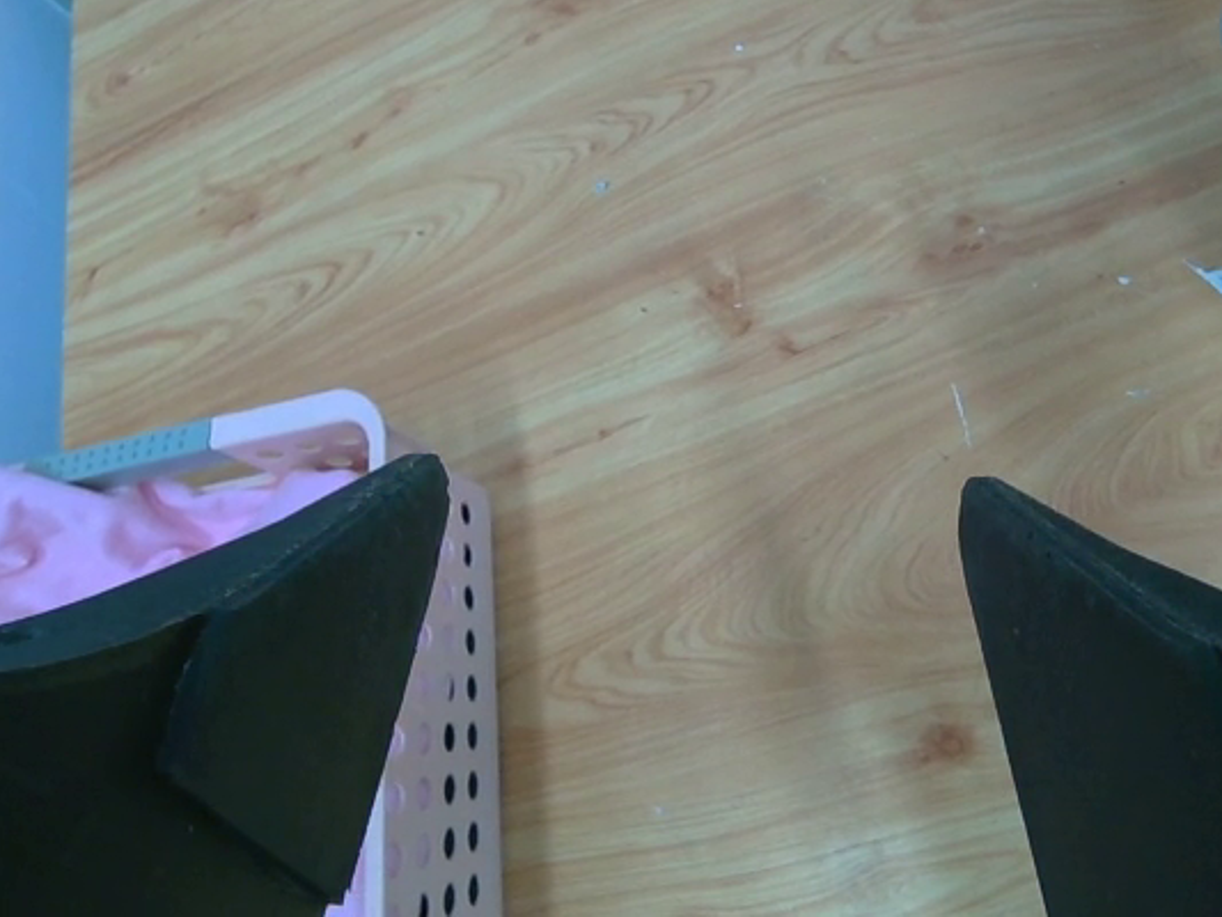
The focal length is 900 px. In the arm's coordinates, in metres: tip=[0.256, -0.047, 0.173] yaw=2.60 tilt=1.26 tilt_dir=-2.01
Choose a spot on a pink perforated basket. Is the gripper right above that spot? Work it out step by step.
Pink perforated basket: pixel (429, 853)
Going straight down, the gripper lands at: (849, 608)
Offset right in the picture ~ -0.114 m
Offset up in the picture ~ -0.074 m
Picture right, in the arm's axes = (cos(yaw), sin(yaw)) = (cos(2.60), sin(2.60)) = (-0.857, 0.516)
Picture up, in the arm's axes = (-sin(yaw), cos(yaw)) = (-0.516, -0.857)
Move = offset right * picture right + offset up * picture up = -0.114 * (-0.857, 0.516) + (-0.074) * (-0.516, -0.857) = (0.136, 0.005) m
Goal = tip + move = (0.256, -0.047) + (0.136, 0.005) = (0.392, -0.042) m
Length of the move = sqrt(0.136**2 + 0.005**2) = 0.136 m
Lined up (within 0.02 m)? 0.136 >= 0.02, so no
